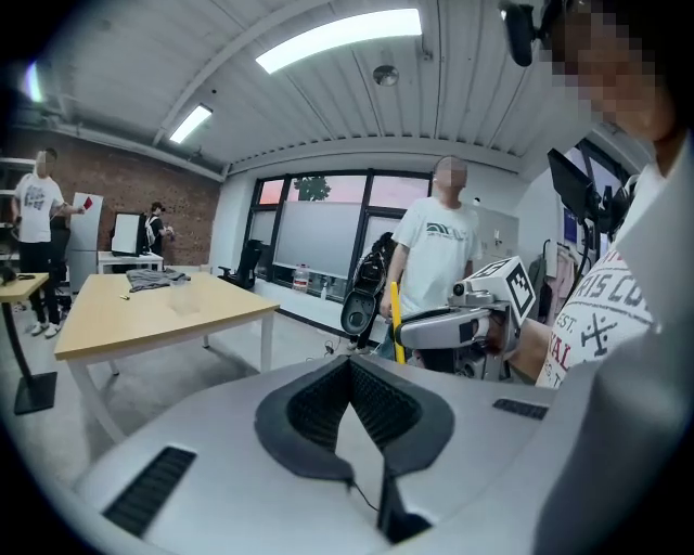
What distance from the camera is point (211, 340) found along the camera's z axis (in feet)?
4.708

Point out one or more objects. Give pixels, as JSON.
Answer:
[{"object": "clear container", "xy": [183, 297]}]

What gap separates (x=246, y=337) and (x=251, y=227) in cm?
265.0

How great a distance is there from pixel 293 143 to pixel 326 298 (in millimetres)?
2790

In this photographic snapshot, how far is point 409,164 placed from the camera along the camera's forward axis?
201.8cm

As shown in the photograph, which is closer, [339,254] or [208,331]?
[208,331]

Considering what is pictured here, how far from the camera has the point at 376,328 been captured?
7.311 ft

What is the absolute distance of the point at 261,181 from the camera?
3196 mm

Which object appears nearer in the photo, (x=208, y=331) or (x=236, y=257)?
(x=208, y=331)

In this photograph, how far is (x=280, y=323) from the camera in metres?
2.366

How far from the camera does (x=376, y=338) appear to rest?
2.224 m

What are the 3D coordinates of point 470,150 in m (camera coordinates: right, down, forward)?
(1.627, -1.722, 1.564)

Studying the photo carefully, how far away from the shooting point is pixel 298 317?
265.7 cm

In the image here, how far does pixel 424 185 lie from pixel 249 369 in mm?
3181

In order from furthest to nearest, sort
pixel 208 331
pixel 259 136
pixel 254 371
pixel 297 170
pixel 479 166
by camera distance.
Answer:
1. pixel 297 170
2. pixel 259 136
3. pixel 479 166
4. pixel 254 371
5. pixel 208 331

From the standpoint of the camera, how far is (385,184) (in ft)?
7.785

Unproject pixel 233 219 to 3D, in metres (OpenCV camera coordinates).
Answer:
(-2.563, -1.303, 3.099)

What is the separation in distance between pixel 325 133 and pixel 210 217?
344.1cm
